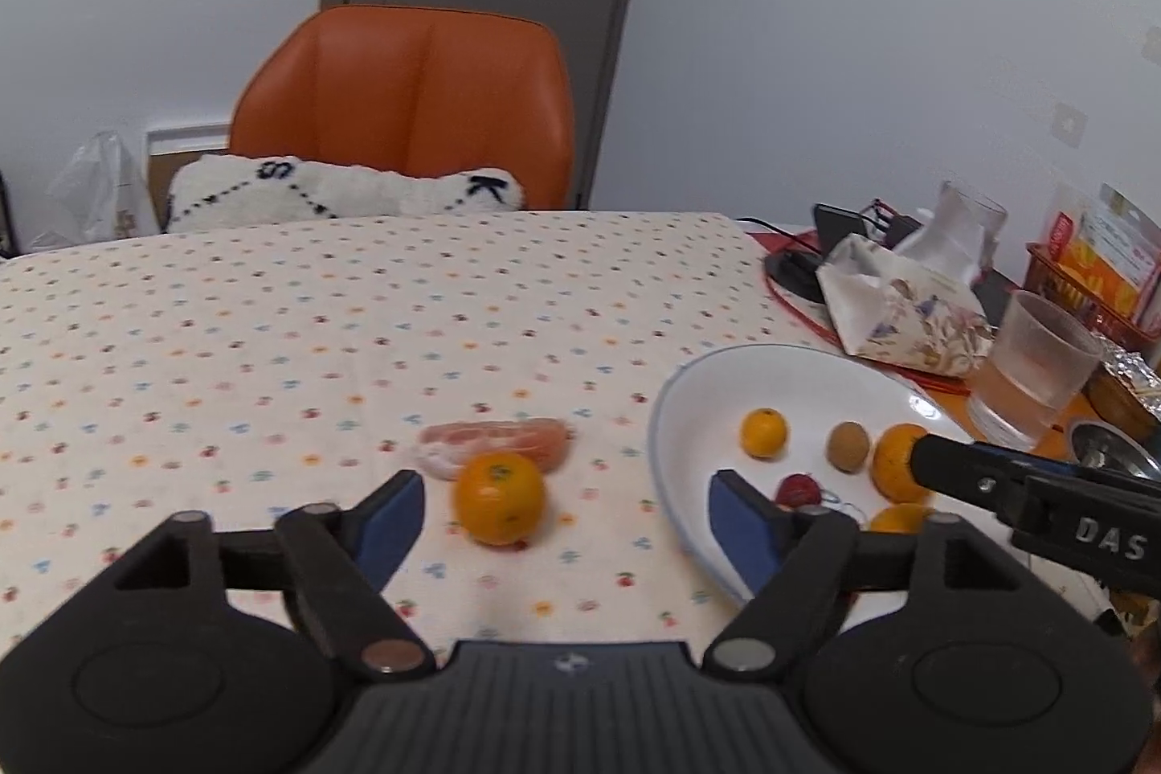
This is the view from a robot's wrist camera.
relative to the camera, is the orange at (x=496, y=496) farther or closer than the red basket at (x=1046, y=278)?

closer

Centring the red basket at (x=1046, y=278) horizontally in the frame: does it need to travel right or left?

left

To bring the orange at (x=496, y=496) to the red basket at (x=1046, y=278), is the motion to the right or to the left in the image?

right

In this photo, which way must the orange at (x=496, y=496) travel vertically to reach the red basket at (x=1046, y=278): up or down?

up

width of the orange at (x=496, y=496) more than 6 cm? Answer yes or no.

no

